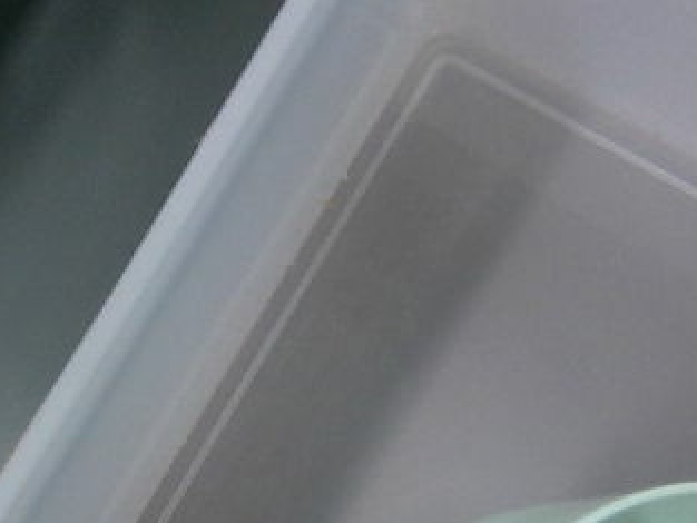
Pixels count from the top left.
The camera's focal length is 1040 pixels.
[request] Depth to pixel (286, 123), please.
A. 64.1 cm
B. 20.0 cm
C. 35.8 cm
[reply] B.
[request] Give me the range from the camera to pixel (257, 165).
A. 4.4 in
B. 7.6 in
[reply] B.
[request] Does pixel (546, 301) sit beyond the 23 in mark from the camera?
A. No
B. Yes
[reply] A.
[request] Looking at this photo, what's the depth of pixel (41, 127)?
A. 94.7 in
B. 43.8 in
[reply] B.
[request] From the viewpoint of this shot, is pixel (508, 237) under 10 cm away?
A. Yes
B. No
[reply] B.
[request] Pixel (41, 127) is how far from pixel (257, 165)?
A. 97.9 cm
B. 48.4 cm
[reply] A.
